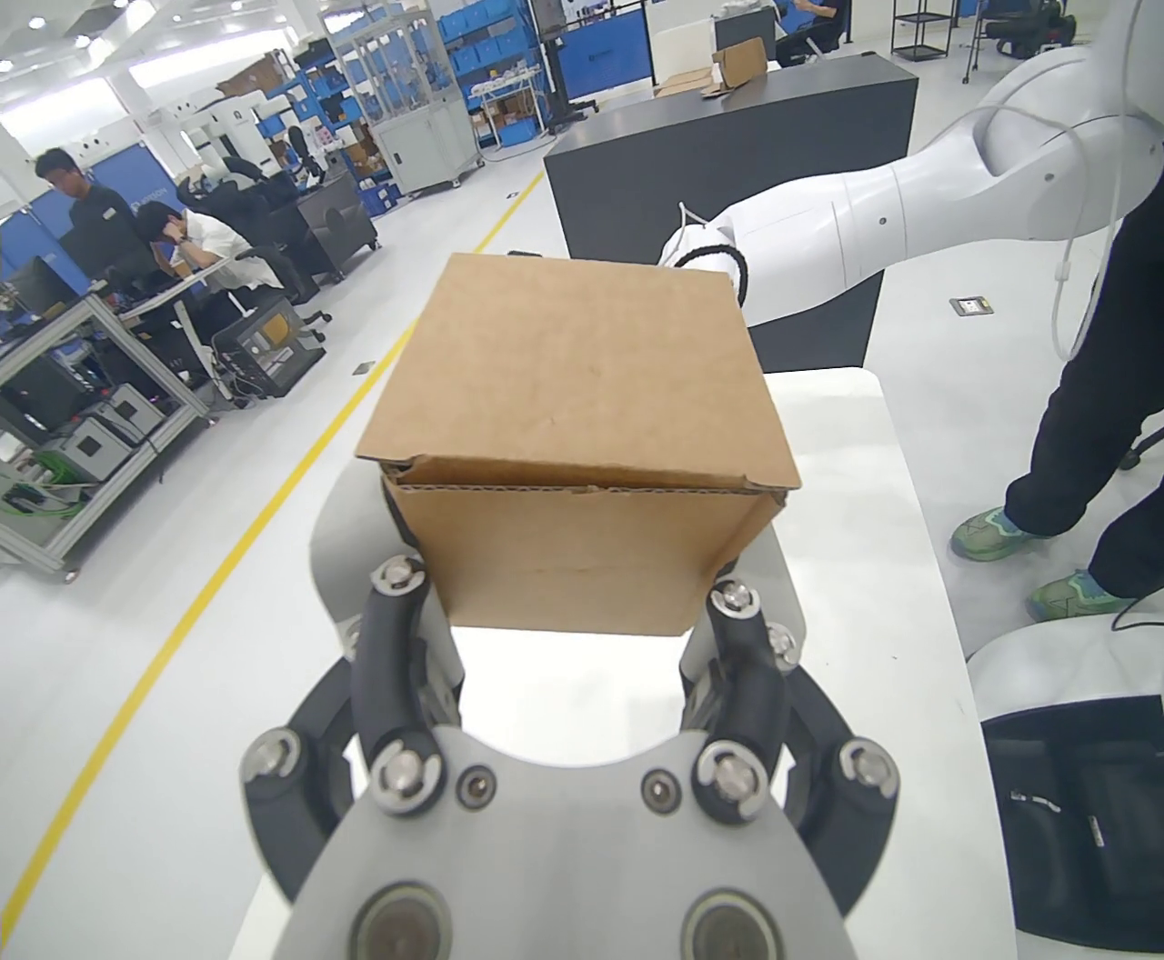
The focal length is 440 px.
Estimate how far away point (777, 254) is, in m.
0.369
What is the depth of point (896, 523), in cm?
42.5
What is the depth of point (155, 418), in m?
2.440
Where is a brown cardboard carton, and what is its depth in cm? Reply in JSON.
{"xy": [576, 435], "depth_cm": 8.3}
